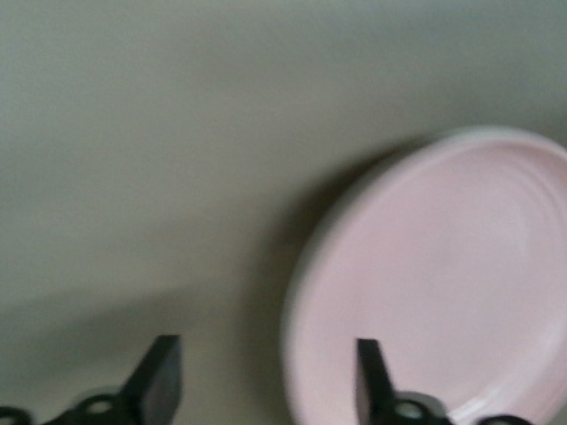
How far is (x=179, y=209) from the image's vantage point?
0.763 feet

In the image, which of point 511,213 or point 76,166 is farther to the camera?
point 511,213

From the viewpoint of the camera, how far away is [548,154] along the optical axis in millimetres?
239

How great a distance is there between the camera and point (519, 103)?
0.852ft

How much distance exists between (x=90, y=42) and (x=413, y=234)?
0.557 ft

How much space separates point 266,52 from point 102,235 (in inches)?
4.29

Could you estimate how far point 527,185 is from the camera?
0.838 feet

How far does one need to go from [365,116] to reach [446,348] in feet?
0.445

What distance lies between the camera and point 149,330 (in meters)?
0.247

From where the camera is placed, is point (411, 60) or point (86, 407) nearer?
point (86, 407)

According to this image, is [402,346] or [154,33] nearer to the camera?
[154,33]

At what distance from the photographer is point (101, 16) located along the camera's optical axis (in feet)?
0.657

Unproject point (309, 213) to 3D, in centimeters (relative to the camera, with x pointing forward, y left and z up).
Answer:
(24.9, -1.3, 0.0)

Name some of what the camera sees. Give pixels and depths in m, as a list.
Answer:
- pink plate (464, 277): 0.268 m

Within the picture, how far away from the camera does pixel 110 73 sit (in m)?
0.208

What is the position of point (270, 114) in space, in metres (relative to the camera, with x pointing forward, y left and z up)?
(0.230, 0.006, 0.045)

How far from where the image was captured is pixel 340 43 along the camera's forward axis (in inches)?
8.96

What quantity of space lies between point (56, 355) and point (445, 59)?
0.762 ft
